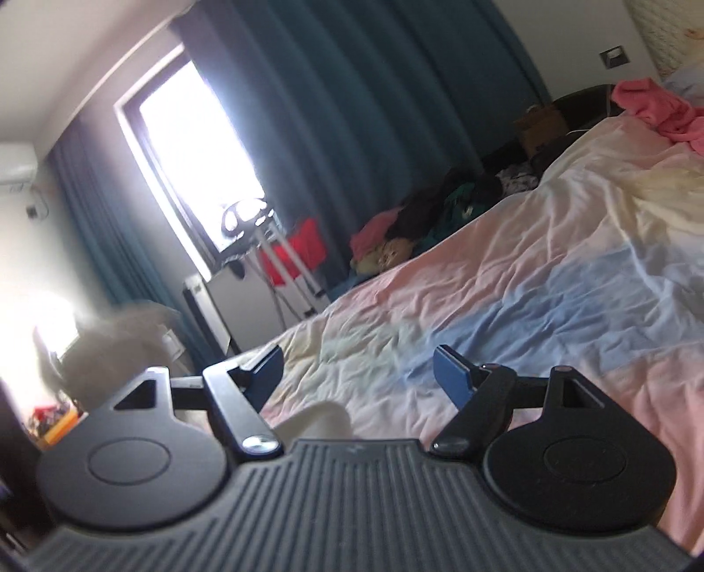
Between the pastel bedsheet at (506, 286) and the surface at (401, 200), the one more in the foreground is the pastel bedsheet at (506, 286).
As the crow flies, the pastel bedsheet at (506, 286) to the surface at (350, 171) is 4.6 ft.
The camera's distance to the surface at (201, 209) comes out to 6.5 ft.
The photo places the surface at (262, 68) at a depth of 5.2 ft.
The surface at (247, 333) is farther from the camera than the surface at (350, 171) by 1.1 ft.
